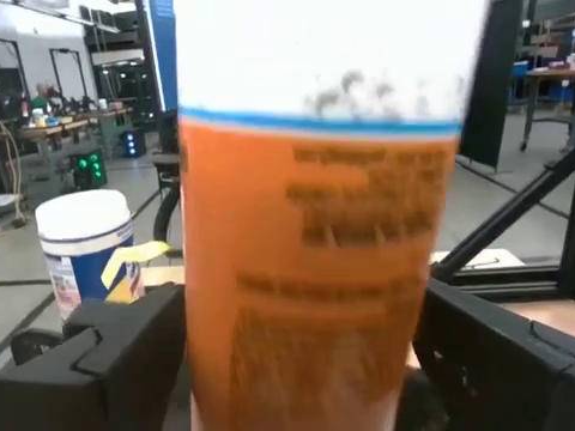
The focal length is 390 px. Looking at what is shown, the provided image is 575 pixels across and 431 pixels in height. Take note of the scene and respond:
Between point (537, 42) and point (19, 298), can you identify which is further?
point (537, 42)

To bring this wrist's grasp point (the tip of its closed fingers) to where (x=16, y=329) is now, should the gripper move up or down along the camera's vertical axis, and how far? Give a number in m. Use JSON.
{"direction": "down", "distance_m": 0.607}

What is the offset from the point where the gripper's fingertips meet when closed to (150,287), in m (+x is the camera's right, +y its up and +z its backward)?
(-0.236, -0.104, -0.535)

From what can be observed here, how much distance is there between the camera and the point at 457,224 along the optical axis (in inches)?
119.39

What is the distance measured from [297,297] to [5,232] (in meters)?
4.15

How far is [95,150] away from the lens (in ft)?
15.19

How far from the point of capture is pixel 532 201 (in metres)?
0.54

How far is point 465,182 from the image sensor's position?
3988 millimetres

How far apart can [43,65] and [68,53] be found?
0.36 metres

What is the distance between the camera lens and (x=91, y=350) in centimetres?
6.3

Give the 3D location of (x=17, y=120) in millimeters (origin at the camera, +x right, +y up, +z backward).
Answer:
(-2855, 1008, -3867)

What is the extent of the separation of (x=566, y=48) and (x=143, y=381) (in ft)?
20.41

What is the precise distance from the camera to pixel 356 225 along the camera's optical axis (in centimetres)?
6.3

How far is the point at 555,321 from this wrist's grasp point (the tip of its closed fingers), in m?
0.57

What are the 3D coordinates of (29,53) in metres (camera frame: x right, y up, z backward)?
(-3.149, 1.983, -4.479)

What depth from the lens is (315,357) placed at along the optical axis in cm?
7.0

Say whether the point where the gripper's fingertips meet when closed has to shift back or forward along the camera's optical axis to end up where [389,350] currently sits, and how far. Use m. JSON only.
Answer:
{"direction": "back", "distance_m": 0.034}

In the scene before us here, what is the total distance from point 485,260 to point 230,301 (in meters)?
0.74

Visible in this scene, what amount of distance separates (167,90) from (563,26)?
560.6 centimetres

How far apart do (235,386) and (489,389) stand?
4.8 centimetres

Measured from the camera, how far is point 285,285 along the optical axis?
0.216ft

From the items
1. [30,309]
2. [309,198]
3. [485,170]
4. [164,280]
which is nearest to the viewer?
[309,198]

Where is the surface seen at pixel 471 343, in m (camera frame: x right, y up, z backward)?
(0.036, -0.025, -0.079)

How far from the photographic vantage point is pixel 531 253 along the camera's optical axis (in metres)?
2.61

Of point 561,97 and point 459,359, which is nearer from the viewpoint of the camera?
point 459,359

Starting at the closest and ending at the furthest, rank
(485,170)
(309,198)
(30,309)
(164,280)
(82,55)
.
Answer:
(309,198) → (164,280) → (30,309) → (485,170) → (82,55)

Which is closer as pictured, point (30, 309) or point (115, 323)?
point (115, 323)
